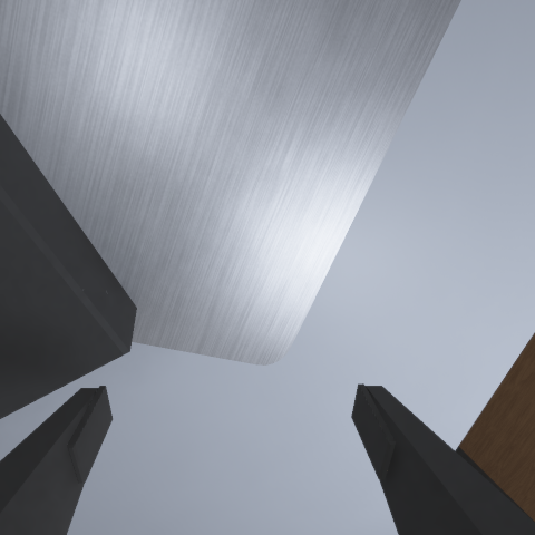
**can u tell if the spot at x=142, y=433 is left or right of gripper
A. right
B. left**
B

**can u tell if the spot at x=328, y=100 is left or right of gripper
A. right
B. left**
A

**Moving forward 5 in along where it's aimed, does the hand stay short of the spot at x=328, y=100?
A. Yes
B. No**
B

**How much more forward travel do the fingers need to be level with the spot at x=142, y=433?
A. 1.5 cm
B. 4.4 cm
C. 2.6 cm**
B

